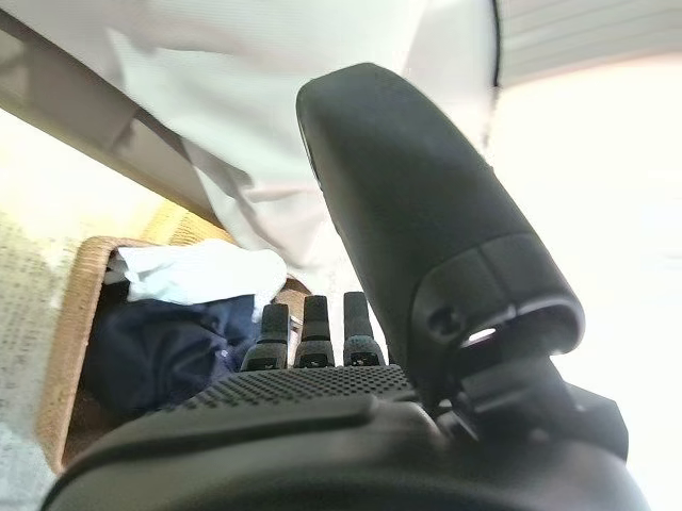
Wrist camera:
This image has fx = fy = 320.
point 41,477 vs point 148,359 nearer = Point 148,359.
point 288,122 vs point 34,393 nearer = Point 288,122.
point 152,314 depth value = 45.6 cm.
